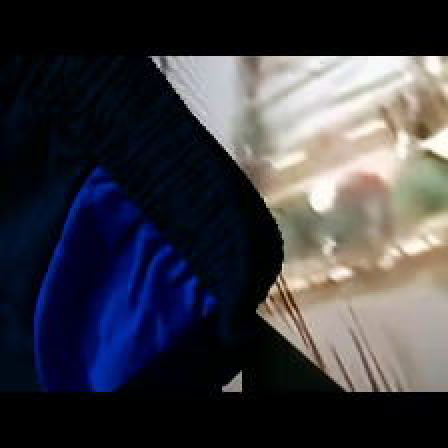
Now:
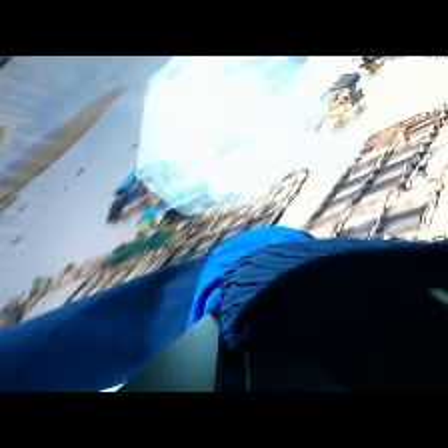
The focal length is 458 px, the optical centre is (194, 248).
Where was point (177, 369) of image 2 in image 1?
on the gripper
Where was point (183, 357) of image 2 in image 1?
on the gripper
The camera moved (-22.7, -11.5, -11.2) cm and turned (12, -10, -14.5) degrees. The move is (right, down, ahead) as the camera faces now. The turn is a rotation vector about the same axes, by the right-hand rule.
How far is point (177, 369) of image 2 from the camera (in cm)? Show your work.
Same point in image 1: it moves with the camera, so can't triangulate
Estimated depth ≈ 11.4 cm
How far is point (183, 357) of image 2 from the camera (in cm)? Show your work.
Same point in image 1: it moves with the camera, so can't triangulate
Estimated depth ≈ 12.1 cm
